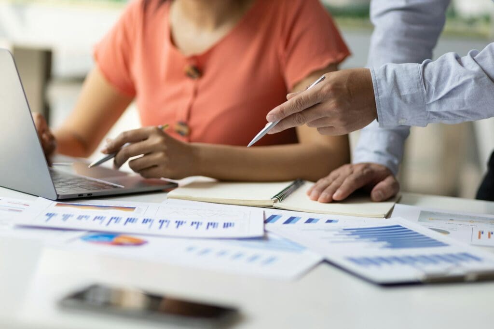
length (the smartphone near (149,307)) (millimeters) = 146
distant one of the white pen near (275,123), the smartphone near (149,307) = white pen
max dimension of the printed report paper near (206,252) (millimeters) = 262
